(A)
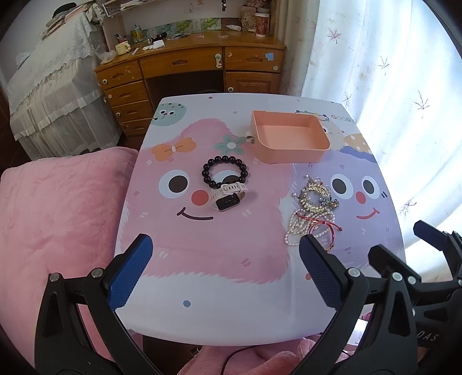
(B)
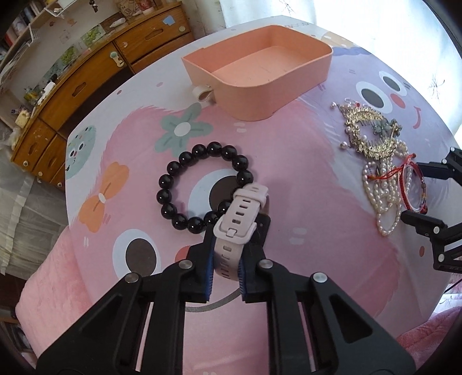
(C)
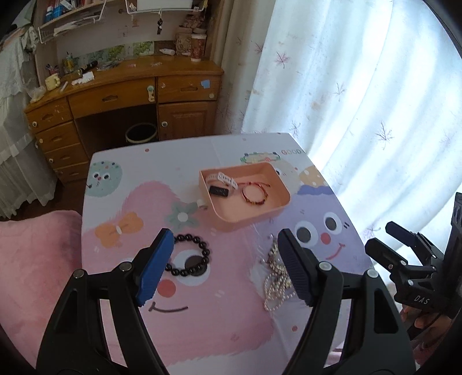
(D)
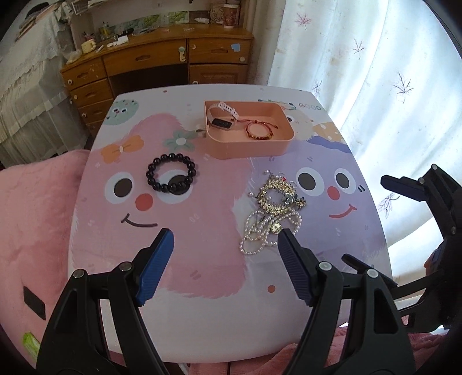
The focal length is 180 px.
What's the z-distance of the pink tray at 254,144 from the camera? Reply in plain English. Looking through the camera, the pink tray at 254,144 is about 32.1 cm away.
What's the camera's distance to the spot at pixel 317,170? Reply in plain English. Measured from the camera, the spot at pixel 317,170 is 35.3 cm away.
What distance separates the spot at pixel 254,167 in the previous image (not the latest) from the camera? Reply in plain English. In camera coordinates, the spot at pixel 254,167 in the previous image (not the latest) has a depth of 43.6 cm.
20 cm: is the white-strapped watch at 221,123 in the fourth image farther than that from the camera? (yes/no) yes
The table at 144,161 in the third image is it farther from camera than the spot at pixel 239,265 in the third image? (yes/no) yes
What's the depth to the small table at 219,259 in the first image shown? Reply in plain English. Judging by eye, the small table at 219,259 in the first image shown is 28.5 cm from the camera.
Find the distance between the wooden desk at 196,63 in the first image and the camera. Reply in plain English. Looking through the camera, the wooden desk at 196,63 in the first image is about 84.3 cm away.
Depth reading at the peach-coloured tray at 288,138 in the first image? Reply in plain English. Seen from the camera, the peach-coloured tray at 288,138 in the first image lies at a depth of 42.6 cm.
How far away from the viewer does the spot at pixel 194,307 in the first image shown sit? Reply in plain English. The spot at pixel 194,307 in the first image shown sits 24.0 cm from the camera.
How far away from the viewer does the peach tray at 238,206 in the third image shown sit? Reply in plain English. From where the picture was taken, the peach tray at 238,206 in the third image shown is about 39.3 cm away.
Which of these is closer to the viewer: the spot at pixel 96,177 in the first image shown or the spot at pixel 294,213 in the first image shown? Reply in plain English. Between the spot at pixel 96,177 in the first image shown and the spot at pixel 294,213 in the first image shown, the lens is nearest to the spot at pixel 294,213 in the first image shown.
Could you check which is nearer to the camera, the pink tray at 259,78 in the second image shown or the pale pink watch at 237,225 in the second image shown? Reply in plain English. Weighing the pink tray at 259,78 in the second image shown against the pale pink watch at 237,225 in the second image shown for camera distance, the nearer is the pale pink watch.
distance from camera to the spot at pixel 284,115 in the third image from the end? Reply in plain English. From where the picture was taken, the spot at pixel 284,115 in the third image from the end is about 18.4 cm away.
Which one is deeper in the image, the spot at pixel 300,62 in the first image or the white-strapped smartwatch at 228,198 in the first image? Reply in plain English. When the white-strapped smartwatch at 228,198 in the first image and the spot at pixel 300,62 in the first image are compared by camera distance, the farther is the spot at pixel 300,62 in the first image.
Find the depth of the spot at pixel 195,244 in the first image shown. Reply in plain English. The distance between the lens and the spot at pixel 195,244 in the first image shown is 30.0 cm.
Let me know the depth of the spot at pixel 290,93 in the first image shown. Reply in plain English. The camera's distance to the spot at pixel 290,93 in the first image shown comes out to 83.1 cm.
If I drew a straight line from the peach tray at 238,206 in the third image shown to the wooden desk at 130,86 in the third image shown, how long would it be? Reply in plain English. The straight-line distance between the peach tray at 238,206 in the third image shown and the wooden desk at 130,86 in the third image shown is 77.9 cm.
